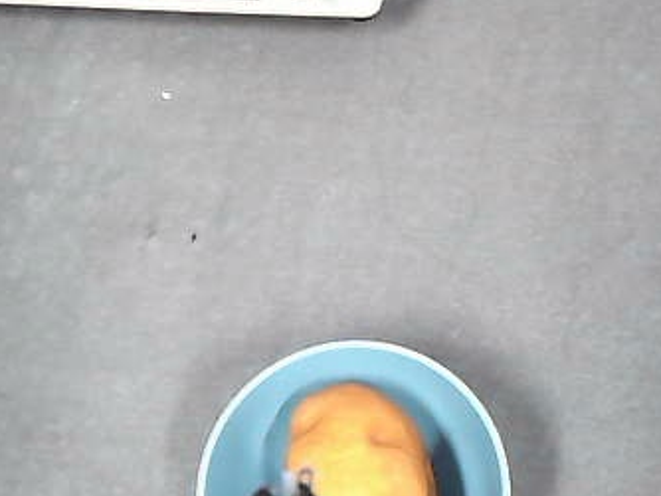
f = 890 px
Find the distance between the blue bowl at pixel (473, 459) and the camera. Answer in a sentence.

From the viewpoint of this photo, the blue bowl at pixel (473, 459) is 0.347 meters away.

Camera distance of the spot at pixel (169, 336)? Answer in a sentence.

Relative to the camera, the spot at pixel (169, 336) sits at a depth of 0.438 meters.

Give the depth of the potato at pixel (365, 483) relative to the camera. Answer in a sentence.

The potato at pixel (365, 483) sits 0.327 meters from the camera.

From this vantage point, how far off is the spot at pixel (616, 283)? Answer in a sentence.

The distance from the camera to the spot at pixel (616, 283) is 0.414 meters.

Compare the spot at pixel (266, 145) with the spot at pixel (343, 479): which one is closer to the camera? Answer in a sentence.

In this photo, of the spot at pixel (266, 145) and the spot at pixel (343, 479), the one closer to the camera is the spot at pixel (343, 479).

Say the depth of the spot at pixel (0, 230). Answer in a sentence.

Measured from the camera, the spot at pixel (0, 230) is 0.485 meters away.

